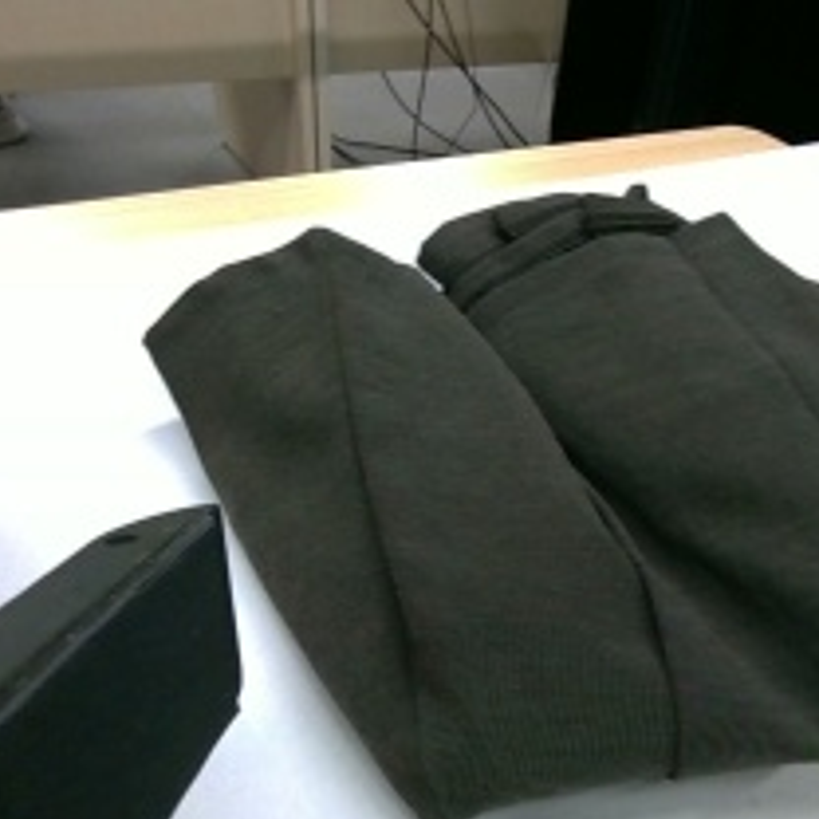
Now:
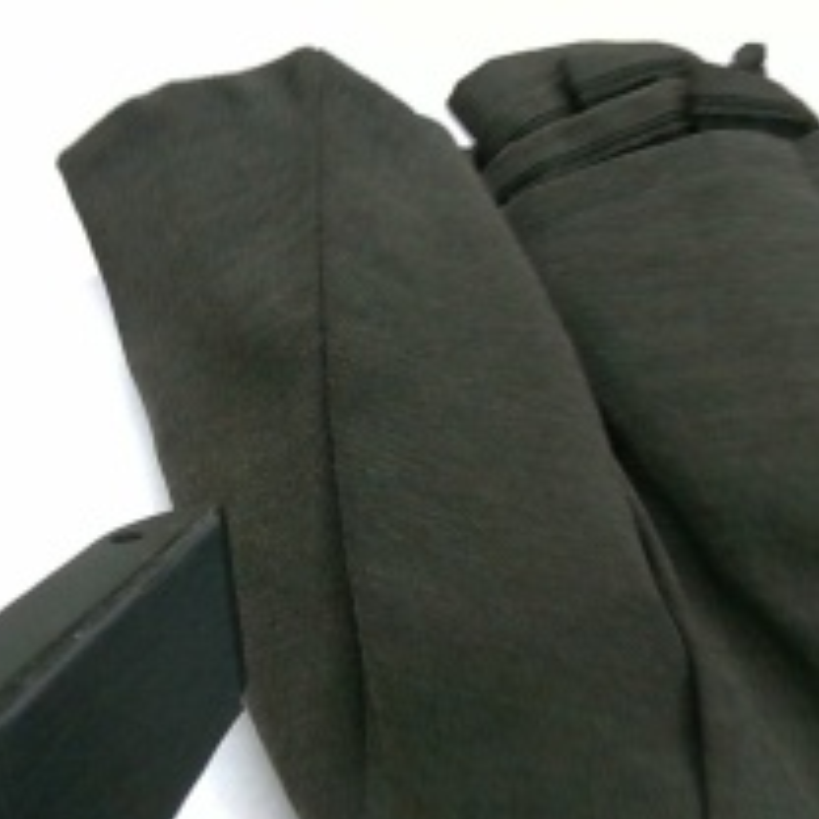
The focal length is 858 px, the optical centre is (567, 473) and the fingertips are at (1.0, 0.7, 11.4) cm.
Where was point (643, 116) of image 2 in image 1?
[555, 237]
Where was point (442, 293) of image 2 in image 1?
[428, 369]
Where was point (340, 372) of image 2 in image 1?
[363, 424]
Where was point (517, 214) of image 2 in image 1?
[476, 317]
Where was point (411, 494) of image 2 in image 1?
[423, 496]
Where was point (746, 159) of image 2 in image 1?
[631, 251]
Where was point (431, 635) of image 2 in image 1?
[450, 584]
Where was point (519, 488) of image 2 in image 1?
[499, 482]
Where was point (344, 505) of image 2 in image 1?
[376, 508]
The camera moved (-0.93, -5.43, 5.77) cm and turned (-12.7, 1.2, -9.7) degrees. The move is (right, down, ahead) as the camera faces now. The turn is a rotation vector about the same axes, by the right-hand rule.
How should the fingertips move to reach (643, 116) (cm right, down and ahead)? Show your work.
In image 1: (555, 237)
Lens distortion: small
With the camera's turn undone = (555, 237) rotated by (12.7, -1.2, 9.7) degrees = (596, 16)
Disparity in y = 16 - 116 = -100 px
Pixels from centre = 16 - 473 = -457 px
Depth = (focal length · move down - pixels from centre · move ahead) / disparity = (858 · (-5.43) - (-457) · 5.77) / (-100) = (-4658.94 - (-2636.89)) / (-100) = -2022.05 / (-100) = 20.2 cm
Right of the camera = (x - centre x) · depth / focal length = (643 - 567) · 20.2 / 858 = 1.8 cm
Down from the camera = (y - centre y) · depth / focal length = (116 - 473) · 20.2 / 858 = -8.4 cm
Offset = (right, down, depth) - fingertips = (1.8, -8.4, 20.2) - (1.0, 0.7, 11.4) = (0.8, -9.1, 8.8) cm
Is that point where the fingertips would close? no
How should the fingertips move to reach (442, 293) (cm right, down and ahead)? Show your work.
In image 1: (428, 369)
Lens distortion: small
With the camera's turn undone = (428, 369) rotated by (12.7, -1.2, 9.7) degrees = (439, 142)
Disparity in y = 142 - 293 = -151 px
Pixels from centre = 142 - 473 = -331 px
Depth = (focal length · move down - pixels from centre · move ahead) / disparity = (858 · (-5.43) - (-331) · 5.77) / (-151) = (-4658.94 - (-1909.87)) / (-151) = -2749.07 / (-151) = 18.2 cm
Right of the camera = (x - centre x) · depth / focal length = (442 - 567) · 18.2 / 858 = -2.7 cm
Down from the camera = (y - centre y) · depth / focal length = (293 - 473) · 18.2 / 858 = -3.8 cm
Offset = (right, down, depth) - fingertips = (-2.7, -3.8, 18.2) - (1.0, 0.7, 11.4) = (-3.7, -4.5, 6.8) cm
Is that point where the fingertips would close? no
